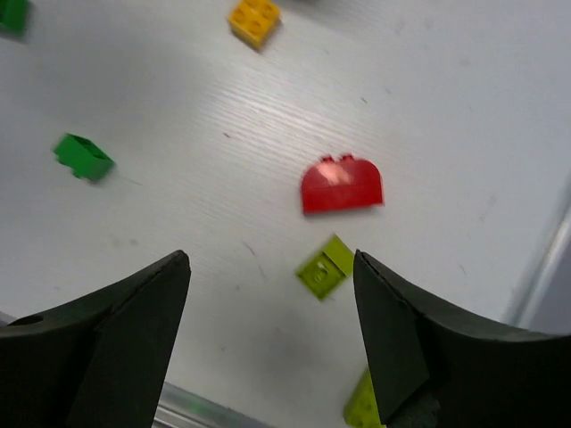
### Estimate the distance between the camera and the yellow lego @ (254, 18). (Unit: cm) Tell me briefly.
Close to 27.6 cm.

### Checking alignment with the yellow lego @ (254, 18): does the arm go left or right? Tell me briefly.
Left, as far as I can tell.

